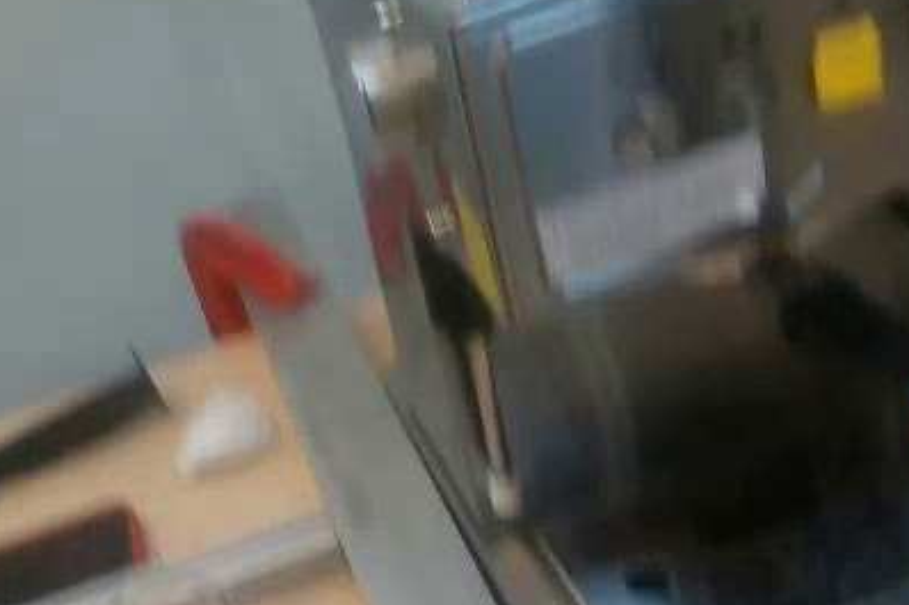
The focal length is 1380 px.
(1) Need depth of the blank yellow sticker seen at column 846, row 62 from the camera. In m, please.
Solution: It's 0.391 m away.
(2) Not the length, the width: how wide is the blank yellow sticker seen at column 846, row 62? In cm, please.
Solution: It measures about 2.2 cm.
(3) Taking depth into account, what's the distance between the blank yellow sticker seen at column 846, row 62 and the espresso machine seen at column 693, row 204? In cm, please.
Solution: About 5.6 cm.
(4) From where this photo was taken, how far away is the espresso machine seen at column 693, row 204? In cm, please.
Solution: That's 40.6 cm.
